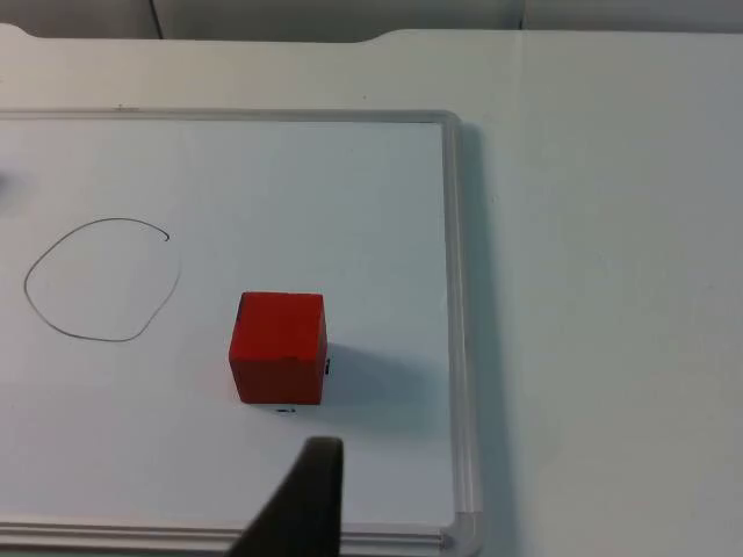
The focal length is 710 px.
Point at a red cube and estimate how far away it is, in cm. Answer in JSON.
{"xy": [280, 339], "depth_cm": 39.9}
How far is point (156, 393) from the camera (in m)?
0.441
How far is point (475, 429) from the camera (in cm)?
42.3
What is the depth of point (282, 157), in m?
0.592
